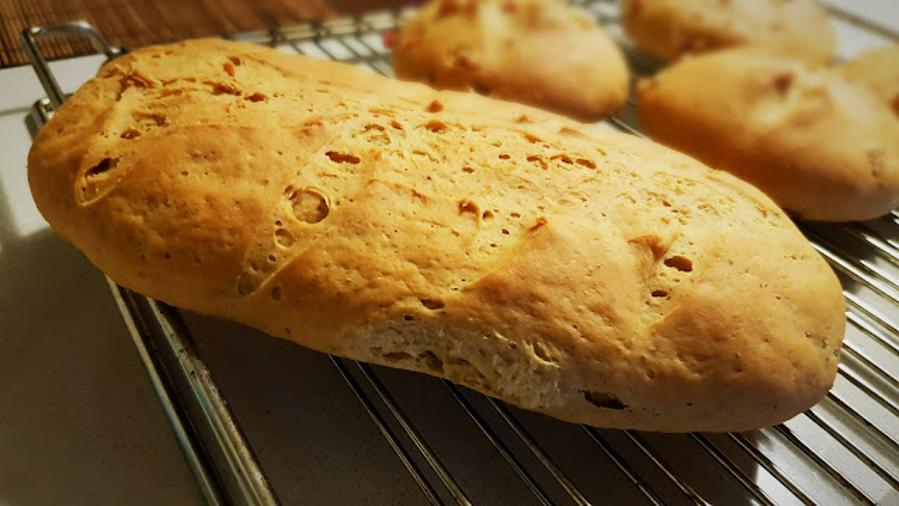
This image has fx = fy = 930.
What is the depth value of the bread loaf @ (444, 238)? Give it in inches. Estimated at 12.2 inches.
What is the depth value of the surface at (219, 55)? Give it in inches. Estimated at 14.8 inches.
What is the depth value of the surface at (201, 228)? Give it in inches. Estimated at 12.3 inches.
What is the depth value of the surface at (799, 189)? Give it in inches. Estimated at 16.5 inches.
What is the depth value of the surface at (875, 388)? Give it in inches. Estimated at 14.4 inches.
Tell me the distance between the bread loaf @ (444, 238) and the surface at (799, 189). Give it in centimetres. The distance is about 19.6 centimetres.
